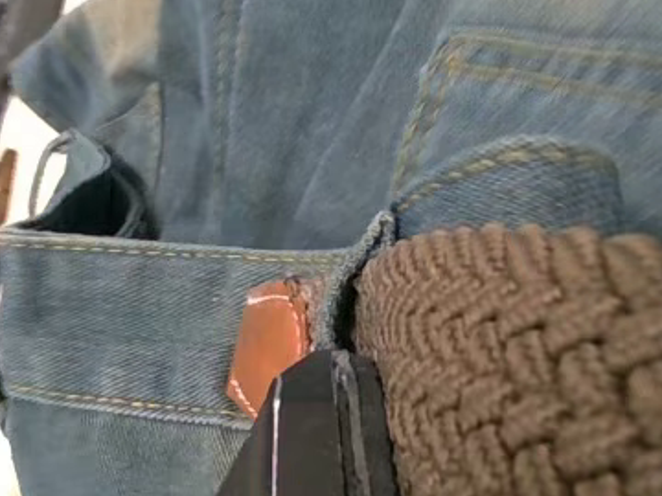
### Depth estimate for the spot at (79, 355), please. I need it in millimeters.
147 millimeters

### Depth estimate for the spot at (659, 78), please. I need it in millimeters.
125 millimeters

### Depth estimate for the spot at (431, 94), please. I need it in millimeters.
158 millimeters

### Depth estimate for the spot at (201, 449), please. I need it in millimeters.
134 millimeters

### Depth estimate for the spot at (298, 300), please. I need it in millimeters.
120 millimeters

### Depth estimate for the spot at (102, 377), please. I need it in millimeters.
145 millimeters

